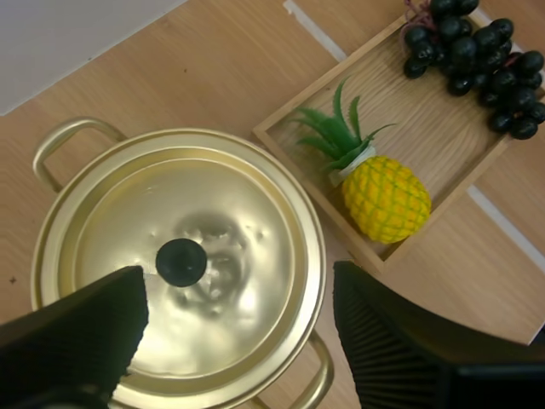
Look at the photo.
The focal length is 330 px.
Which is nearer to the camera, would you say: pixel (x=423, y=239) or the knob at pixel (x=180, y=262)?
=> knob at pixel (x=180, y=262)
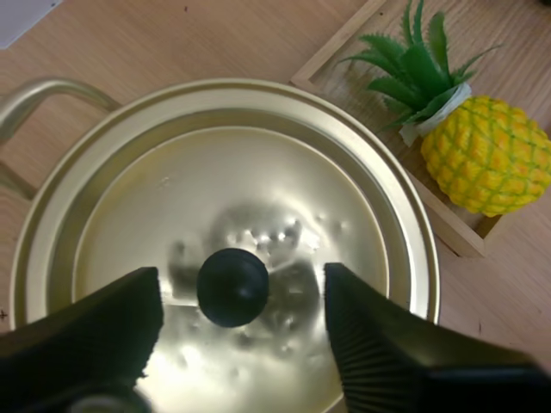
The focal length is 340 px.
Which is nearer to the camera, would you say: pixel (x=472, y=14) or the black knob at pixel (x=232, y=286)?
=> black knob at pixel (x=232, y=286)
